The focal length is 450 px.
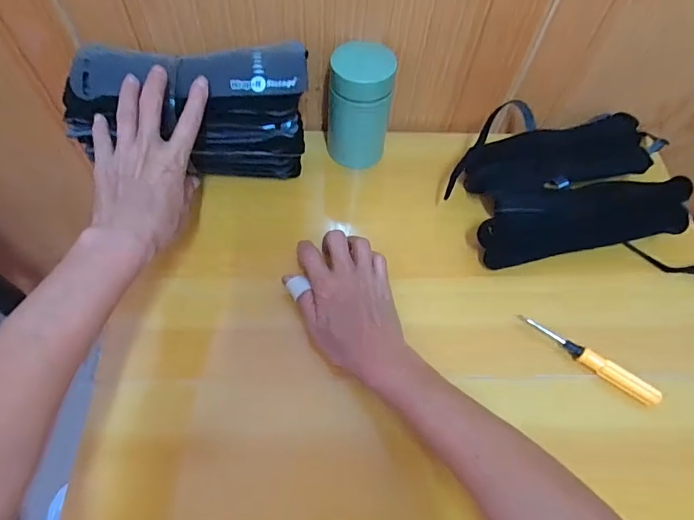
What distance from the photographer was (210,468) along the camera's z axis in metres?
0.483

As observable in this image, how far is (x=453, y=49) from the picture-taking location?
467mm

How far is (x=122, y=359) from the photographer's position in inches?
15.16

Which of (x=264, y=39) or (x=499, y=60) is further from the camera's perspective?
(x=499, y=60)

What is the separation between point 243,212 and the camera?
0.524 metres

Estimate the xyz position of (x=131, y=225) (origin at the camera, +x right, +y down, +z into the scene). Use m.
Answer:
(-0.159, -0.025, 0.329)

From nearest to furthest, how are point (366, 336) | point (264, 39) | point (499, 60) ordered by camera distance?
point (366, 336) < point (264, 39) < point (499, 60)

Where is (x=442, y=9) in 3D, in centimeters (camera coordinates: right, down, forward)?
(8.9, -23.7, 43.0)

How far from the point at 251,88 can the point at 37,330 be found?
0.837 ft

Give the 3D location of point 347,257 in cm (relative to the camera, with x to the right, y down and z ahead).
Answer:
(0.0, -0.2, 40.9)

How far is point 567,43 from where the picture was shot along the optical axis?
469mm

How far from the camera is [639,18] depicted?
17.99 inches

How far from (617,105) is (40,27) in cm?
63.1

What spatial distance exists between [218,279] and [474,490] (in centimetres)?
34.7

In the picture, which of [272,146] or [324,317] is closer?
[324,317]

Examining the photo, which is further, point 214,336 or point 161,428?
point 214,336

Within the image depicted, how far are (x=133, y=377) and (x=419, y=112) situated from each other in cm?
41.6

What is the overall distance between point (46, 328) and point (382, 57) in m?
0.362

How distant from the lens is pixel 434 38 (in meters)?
0.454

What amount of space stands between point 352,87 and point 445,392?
29.3 cm

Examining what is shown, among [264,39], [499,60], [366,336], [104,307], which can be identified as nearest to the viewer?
[104,307]

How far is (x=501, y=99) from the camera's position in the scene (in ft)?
1.731

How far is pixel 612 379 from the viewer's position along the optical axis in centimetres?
39.6
